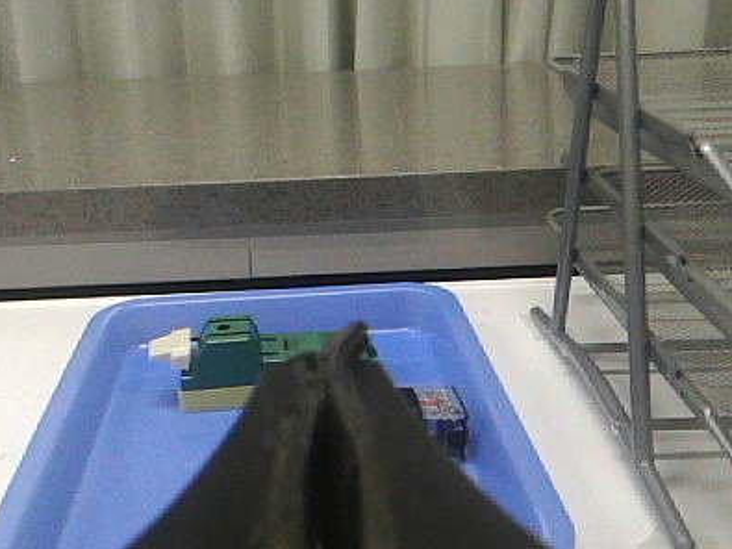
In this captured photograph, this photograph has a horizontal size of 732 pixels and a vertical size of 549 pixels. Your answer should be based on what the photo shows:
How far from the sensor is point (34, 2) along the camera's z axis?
4.026ft

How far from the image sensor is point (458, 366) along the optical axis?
0.58 m

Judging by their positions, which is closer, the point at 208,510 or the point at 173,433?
the point at 208,510

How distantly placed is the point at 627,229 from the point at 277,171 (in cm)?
35.9

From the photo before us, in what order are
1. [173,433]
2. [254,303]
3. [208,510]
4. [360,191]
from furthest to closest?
[360,191], [254,303], [173,433], [208,510]

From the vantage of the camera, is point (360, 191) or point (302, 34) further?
point (302, 34)

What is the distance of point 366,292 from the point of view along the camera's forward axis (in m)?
0.67

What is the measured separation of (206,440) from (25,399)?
14.2 centimetres

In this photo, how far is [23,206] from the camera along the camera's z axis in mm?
727

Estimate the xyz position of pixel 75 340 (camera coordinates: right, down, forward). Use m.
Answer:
(-0.217, 0.049, 0.675)

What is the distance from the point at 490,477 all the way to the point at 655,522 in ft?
0.27

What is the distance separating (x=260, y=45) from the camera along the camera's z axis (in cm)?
129.3

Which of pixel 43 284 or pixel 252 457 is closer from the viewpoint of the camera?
pixel 252 457

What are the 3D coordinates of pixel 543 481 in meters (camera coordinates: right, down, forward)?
(0.084, 0.098, 0.447)

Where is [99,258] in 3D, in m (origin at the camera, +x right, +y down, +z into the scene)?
(-0.224, -0.013, 0.753)

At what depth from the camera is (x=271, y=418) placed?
0.332 feet

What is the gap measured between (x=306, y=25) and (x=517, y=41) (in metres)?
0.30

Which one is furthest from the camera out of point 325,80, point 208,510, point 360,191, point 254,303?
point 325,80

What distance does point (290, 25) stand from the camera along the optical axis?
1276 millimetres

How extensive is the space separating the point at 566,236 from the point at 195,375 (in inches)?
10.02

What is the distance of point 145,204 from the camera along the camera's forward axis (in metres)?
0.73

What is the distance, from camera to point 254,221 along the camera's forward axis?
74.7 cm
